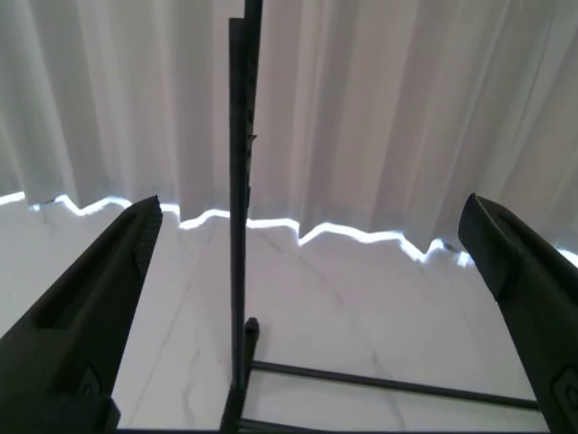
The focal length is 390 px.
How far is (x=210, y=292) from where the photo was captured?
1.110 metres

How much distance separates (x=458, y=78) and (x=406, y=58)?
0.160 metres

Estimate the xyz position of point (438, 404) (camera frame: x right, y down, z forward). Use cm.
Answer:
(33.9, 42.4, 87.9)

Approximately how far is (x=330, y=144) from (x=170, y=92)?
52.3 cm

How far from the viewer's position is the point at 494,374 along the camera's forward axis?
0.967m

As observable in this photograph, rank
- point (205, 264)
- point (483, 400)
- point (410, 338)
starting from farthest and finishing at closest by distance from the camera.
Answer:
1. point (205, 264)
2. point (410, 338)
3. point (483, 400)

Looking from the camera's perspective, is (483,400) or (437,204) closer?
(483,400)

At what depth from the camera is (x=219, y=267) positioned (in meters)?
1.200

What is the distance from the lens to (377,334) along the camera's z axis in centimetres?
104.2

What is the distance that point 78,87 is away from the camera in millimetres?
1224

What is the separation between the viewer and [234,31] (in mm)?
435

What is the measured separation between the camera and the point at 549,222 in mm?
1351

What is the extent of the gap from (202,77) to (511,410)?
3.895ft

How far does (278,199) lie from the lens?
139.8 cm

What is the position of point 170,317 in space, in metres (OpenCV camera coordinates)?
(-0.313, 0.267, 1.021)

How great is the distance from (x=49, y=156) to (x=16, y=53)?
1.107 feet

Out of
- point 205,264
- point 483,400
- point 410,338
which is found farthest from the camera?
point 205,264

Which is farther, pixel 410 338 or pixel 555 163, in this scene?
pixel 555 163

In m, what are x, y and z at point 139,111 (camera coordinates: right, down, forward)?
(-0.488, -0.343, 1.258)

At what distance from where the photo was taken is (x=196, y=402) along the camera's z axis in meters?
0.829

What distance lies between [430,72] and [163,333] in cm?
102.0

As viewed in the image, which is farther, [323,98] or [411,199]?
[411,199]

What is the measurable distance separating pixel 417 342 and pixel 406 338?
0.029m
